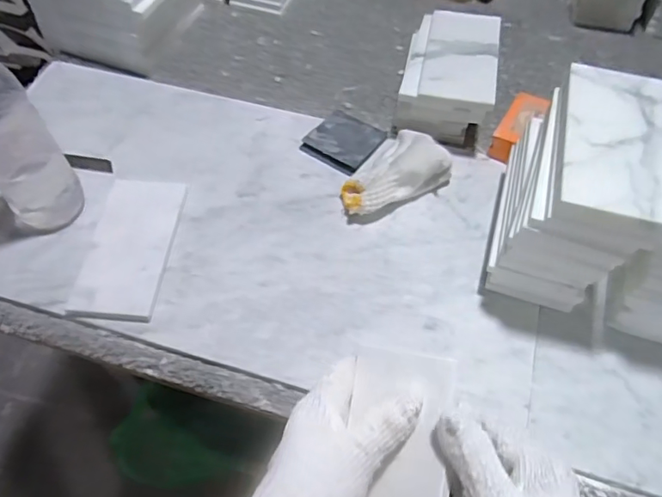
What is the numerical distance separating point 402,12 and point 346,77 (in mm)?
162

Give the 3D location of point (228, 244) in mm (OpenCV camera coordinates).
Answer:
(-100, -4, 528)

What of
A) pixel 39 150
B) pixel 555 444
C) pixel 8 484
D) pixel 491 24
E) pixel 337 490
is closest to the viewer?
pixel 337 490

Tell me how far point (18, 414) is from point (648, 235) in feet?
4.428

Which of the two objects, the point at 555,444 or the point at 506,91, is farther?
the point at 506,91

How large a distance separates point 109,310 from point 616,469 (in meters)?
0.432

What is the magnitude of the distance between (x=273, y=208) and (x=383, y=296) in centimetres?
14.7

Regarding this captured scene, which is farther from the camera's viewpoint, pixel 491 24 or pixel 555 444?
pixel 491 24

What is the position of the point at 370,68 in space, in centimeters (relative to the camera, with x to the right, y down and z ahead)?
(5.0, -22.9, 68.9)

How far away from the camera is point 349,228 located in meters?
0.539

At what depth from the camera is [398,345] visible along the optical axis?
0.469 m

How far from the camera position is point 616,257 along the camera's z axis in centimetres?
40.6

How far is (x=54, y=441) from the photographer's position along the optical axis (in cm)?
116.6

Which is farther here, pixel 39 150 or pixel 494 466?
pixel 39 150

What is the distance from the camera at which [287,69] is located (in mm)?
699

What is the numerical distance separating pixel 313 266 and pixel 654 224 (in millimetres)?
279

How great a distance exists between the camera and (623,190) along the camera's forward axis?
0.376m

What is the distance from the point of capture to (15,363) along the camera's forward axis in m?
1.360

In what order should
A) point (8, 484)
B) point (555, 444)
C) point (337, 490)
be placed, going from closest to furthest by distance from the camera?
point (337, 490), point (555, 444), point (8, 484)

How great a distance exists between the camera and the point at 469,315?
0.483m

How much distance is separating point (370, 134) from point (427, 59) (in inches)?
3.86

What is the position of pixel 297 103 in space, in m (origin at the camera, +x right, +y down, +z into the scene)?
(-0.041, -0.175, 0.654)

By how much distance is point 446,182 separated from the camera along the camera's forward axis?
568mm
